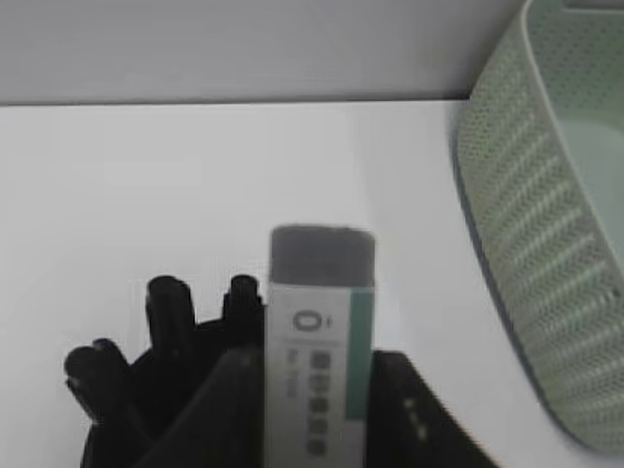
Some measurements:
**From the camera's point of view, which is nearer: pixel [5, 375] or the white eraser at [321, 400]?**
The white eraser at [321, 400].

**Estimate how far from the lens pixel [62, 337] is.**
About 28.6cm.

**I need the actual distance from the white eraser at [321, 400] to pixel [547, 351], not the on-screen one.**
About 23.6cm.

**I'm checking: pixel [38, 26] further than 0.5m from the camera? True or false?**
False.

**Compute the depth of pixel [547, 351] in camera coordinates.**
About 31.9cm.

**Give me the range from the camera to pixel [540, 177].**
About 30.0cm.

